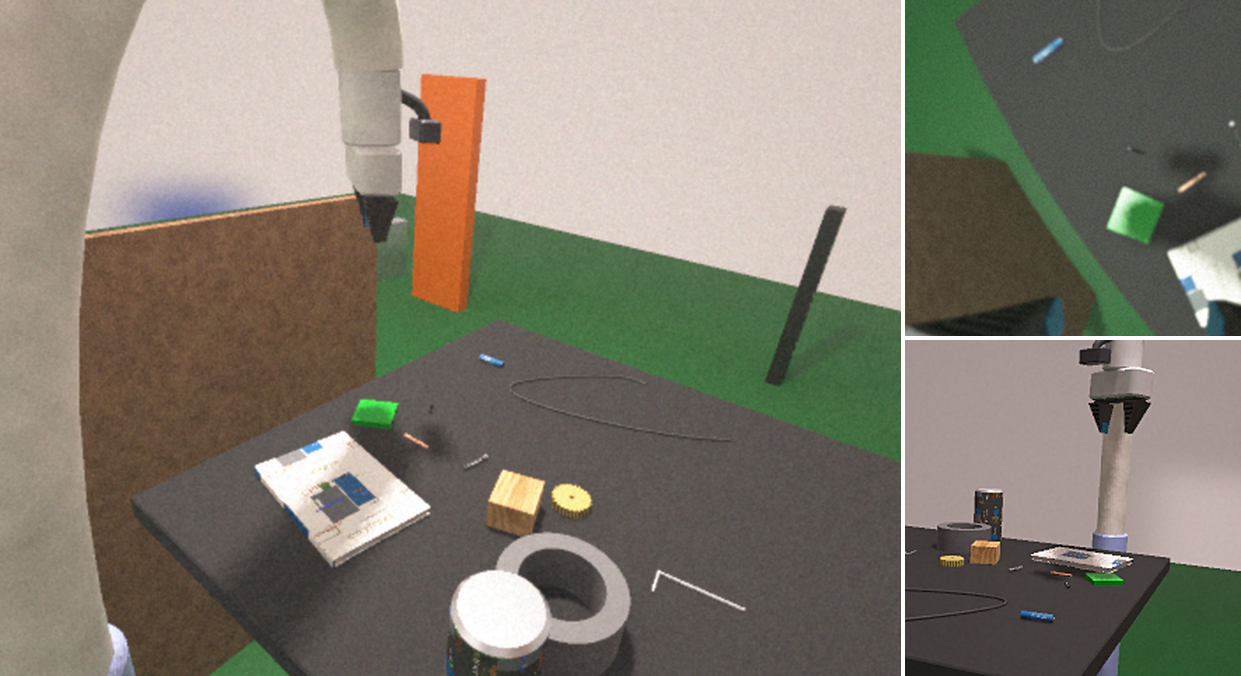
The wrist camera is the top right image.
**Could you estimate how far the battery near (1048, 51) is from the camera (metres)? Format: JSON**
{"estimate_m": 0.374}

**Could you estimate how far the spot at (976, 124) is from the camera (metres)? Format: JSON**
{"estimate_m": 1.373}

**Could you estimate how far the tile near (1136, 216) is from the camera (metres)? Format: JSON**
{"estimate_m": 0.344}

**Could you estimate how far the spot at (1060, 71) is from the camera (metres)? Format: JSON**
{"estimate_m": 0.379}

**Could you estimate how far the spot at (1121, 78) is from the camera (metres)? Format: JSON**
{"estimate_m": 0.361}

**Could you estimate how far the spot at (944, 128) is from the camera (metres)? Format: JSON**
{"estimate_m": 1.417}

